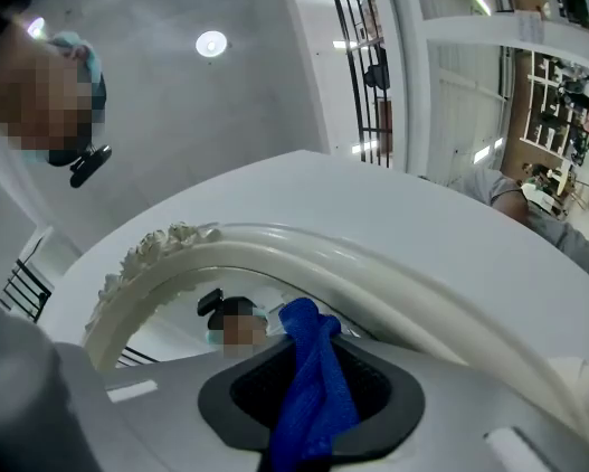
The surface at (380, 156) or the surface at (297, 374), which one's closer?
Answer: surface at (297, 374)
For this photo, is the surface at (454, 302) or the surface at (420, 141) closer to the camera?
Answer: surface at (454, 302)
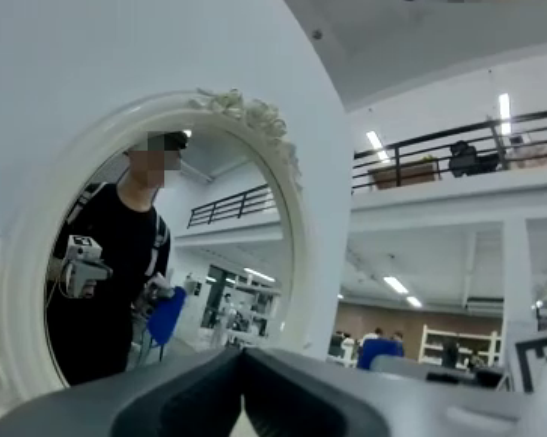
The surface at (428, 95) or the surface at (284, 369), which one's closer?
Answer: surface at (284, 369)
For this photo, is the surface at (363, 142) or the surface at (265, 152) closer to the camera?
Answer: surface at (265, 152)
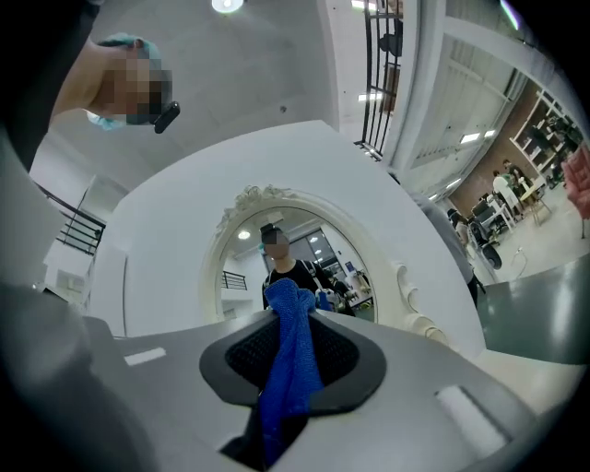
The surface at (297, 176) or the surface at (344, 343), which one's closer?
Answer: surface at (344, 343)
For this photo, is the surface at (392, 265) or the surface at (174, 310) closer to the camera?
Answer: surface at (392, 265)
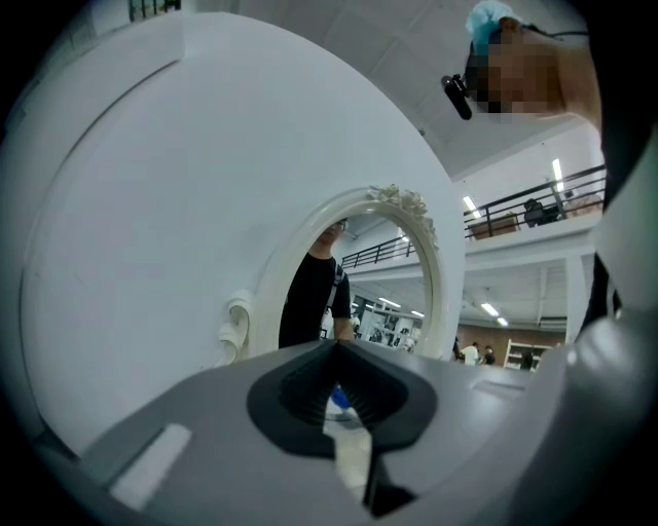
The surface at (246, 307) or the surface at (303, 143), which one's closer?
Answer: surface at (246, 307)
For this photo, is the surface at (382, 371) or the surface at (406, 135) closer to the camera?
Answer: surface at (382, 371)
